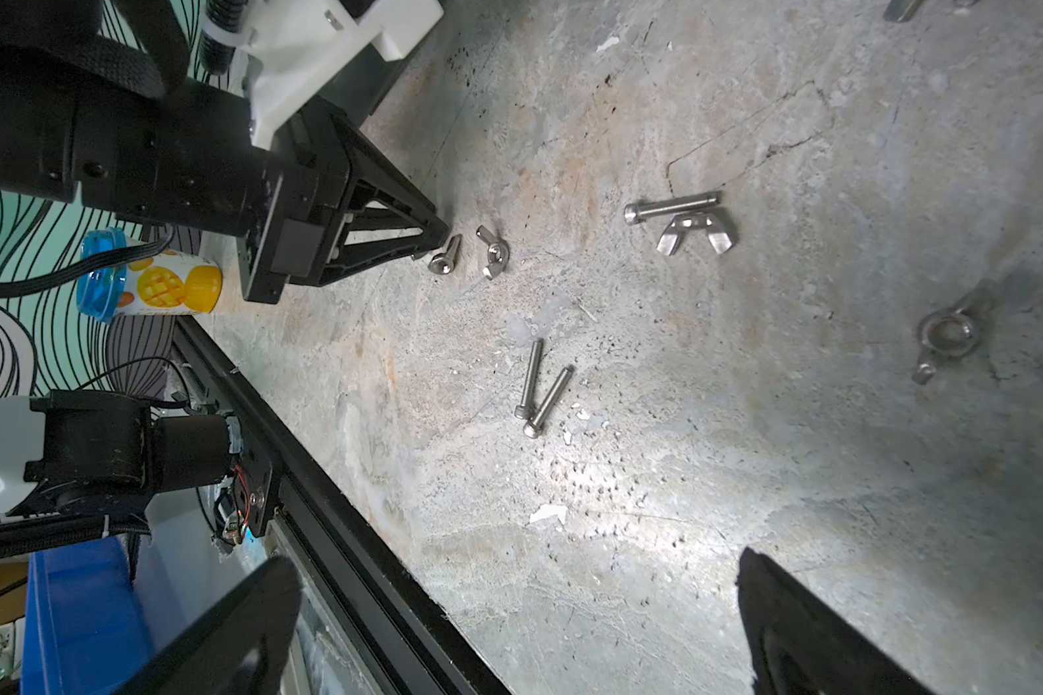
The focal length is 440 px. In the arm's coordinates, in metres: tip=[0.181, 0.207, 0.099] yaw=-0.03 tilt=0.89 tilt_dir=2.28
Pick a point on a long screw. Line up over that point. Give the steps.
Long screw: pixel (523, 410)
Going straight down, the gripper lands at: (672, 504)
Error right in the picture: about -0.067 m
Error up in the picture: about 0.032 m
Picture right, in the arm's axes = (cos(yaw), sin(yaw)) = (cos(-0.03), sin(-0.03)) = (1.000, -0.030)
Picture up, in the arm's axes = (-sin(yaw), cos(yaw)) = (0.030, 1.000)
Move = error right * picture right + error up * picture up = -0.067 * (1.000, -0.030) + 0.032 * (0.030, 1.000) = (-0.066, 0.034) m
New position = tip + move = (0.181, 0.207) + (-0.066, 0.034) = (0.115, 0.241) m
Distance to move = sqrt((-0.066)^2 + 0.034^2) = 0.074 m
Already lined up (within 0.02 m)? 0.074 >= 0.02, so no
